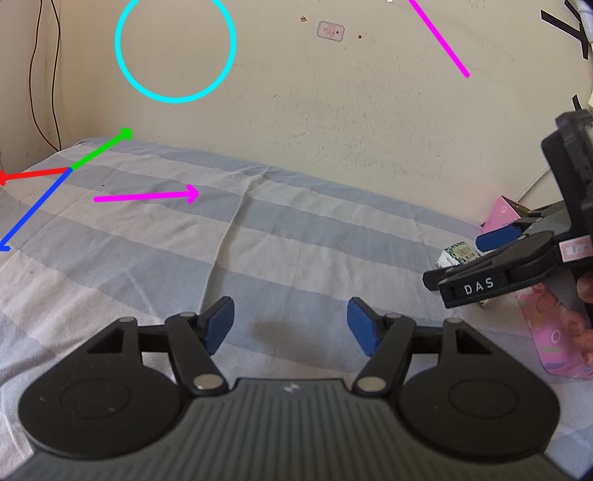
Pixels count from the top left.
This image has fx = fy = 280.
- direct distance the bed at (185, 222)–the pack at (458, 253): 10.9 inches
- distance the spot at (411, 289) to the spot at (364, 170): 8.8 inches
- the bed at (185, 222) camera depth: 9.8 inches
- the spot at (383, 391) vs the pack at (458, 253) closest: the spot at (383, 391)
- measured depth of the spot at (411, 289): 9.0 inches
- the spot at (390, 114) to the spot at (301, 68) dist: 5.4 inches
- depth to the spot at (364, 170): 15.5 inches
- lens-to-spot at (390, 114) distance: 13.3 inches
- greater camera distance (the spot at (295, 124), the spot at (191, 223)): the spot at (295, 124)
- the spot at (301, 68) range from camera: 12.7 inches
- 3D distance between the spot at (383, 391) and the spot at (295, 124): 14.7 inches
